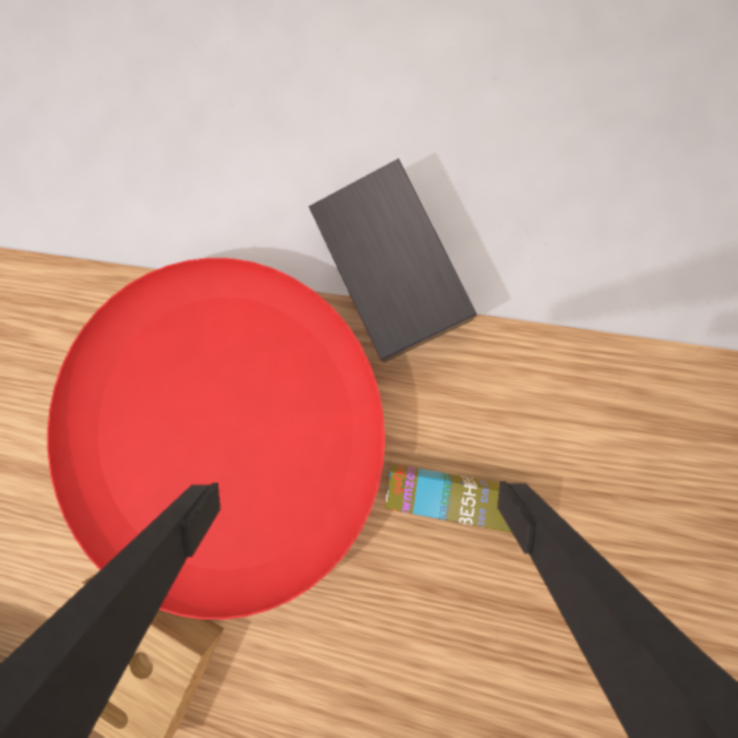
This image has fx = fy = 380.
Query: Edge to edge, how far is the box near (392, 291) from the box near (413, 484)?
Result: 2.3 inches
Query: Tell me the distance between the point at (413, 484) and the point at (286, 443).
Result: 3.0 inches
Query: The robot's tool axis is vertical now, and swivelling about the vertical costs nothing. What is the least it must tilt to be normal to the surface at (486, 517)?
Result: 0 deg
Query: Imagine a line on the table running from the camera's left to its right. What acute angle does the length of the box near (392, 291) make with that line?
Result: 65 deg
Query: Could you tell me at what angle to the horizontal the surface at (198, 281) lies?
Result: 31 deg
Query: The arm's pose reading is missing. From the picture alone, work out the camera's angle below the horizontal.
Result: 82 deg
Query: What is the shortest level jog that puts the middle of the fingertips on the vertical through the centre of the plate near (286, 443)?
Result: 4.0 inches
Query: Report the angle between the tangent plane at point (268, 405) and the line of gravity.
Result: 90 deg
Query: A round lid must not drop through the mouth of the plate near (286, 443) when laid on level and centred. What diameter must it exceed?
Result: 7.7 inches
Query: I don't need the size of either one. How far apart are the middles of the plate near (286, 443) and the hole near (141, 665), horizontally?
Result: 5.0 inches
